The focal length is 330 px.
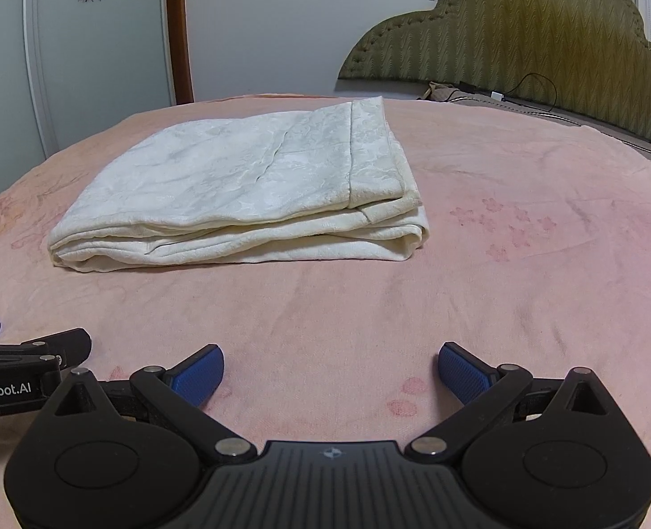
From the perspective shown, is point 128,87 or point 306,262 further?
point 128,87

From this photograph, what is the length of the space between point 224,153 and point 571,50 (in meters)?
1.565

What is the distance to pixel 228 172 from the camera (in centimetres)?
25.7

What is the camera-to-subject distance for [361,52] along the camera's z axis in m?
1.194

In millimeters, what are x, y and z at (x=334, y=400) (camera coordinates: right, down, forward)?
(4, 56, 131)

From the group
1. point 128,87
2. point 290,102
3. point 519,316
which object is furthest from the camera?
point 128,87

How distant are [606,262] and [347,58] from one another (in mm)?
1351

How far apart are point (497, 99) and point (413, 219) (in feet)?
4.081

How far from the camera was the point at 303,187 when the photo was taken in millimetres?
223

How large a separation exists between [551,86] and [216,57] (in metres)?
1.521

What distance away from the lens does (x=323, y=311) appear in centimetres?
17.3

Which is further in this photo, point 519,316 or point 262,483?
point 519,316

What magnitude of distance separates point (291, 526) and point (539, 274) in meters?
0.213

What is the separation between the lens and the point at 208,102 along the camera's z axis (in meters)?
0.637

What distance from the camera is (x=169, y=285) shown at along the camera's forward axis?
0.186 metres

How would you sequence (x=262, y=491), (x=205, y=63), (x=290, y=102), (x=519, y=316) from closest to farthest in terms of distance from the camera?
(x=262, y=491) → (x=519, y=316) → (x=290, y=102) → (x=205, y=63)

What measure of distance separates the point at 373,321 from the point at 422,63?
54.08 inches

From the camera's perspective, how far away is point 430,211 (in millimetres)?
252

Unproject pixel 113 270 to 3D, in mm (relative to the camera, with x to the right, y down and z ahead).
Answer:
(-148, 3, 201)

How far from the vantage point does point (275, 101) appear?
606 mm

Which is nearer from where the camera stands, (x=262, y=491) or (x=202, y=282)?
(x=262, y=491)

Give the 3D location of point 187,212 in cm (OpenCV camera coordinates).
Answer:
(-8.6, -3.2, 19.6)

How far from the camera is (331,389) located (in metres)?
0.135
